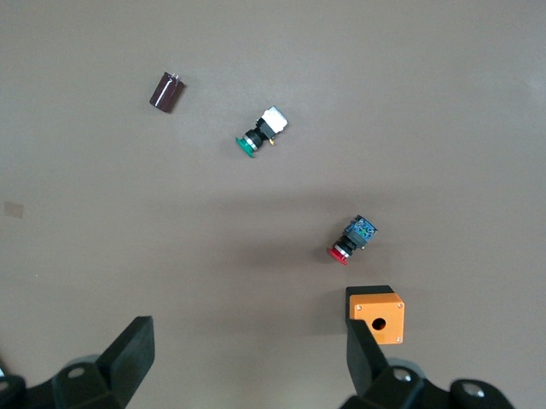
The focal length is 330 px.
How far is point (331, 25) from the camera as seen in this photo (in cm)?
48.4

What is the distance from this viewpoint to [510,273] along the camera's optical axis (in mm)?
566

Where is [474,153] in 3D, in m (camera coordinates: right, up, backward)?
(0.319, 0.083, -0.524)

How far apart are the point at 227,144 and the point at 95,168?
21.5cm

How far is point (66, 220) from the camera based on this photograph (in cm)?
53.9

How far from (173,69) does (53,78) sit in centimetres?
18.4

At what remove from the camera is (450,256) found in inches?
21.99

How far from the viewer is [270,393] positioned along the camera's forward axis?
23.94 inches

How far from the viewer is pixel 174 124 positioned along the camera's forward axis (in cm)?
51.0

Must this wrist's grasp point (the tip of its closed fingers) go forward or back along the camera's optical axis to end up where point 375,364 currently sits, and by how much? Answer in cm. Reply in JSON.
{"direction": "back", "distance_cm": 5.0}

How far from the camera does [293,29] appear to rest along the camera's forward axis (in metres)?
0.48

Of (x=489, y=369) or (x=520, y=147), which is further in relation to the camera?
(x=489, y=369)

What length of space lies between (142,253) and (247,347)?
0.813 feet

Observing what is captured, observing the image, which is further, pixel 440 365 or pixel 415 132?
pixel 440 365

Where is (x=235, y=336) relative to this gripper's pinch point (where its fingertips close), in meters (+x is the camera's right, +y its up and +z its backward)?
(-0.059, -0.172, -0.421)

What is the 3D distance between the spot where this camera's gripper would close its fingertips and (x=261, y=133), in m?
0.37

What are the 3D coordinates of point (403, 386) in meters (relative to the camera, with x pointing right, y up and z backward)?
(0.039, -0.055, -0.099)

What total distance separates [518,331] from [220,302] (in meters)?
0.54

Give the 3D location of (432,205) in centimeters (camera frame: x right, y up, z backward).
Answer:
(25.8, 0.0, -54.1)

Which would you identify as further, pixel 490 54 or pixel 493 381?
pixel 493 381

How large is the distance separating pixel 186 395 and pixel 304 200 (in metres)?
0.42

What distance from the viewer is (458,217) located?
0.55 metres

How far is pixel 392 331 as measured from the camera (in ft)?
1.70

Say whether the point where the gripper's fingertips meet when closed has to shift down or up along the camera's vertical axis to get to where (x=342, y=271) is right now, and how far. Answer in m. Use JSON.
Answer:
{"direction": "down", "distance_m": 0.052}

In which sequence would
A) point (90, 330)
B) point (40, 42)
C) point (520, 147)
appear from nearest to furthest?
1. point (40, 42)
2. point (520, 147)
3. point (90, 330)

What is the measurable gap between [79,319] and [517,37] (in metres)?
0.84

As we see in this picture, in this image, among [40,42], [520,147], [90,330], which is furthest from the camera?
[90,330]
